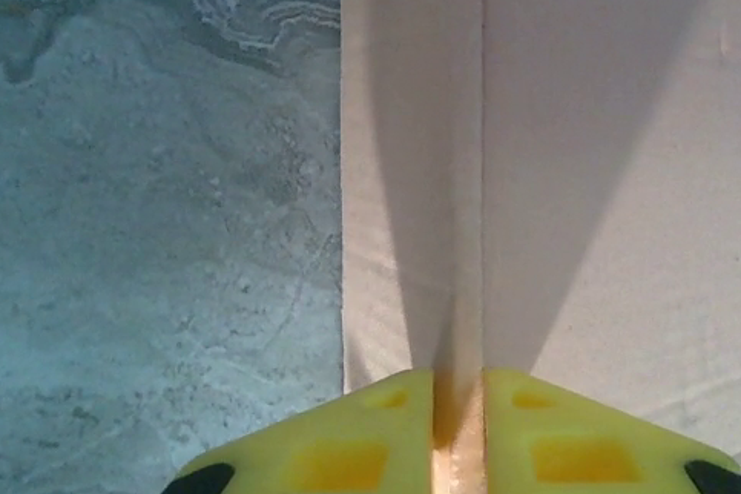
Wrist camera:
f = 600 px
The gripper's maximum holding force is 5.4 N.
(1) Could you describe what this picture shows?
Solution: Two yellow gripper fingers with black parts point at a pale, flat, fabric-like material with a long straight seam or fold, next to a bluish-grey, stone-patterned surface.
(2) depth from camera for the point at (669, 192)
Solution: 4.4 in
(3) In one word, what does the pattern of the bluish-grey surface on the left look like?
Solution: Stone
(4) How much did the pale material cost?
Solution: I can't tell its price from a photo.
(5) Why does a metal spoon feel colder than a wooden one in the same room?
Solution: Metal conducts heat away from your hand faster than wood does.
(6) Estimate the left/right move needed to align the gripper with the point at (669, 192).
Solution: right 1.6 in
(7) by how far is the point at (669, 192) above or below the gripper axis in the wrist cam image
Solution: up 0.8 in
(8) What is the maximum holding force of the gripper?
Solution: The gripper's maximum holding force is 5.4 N.
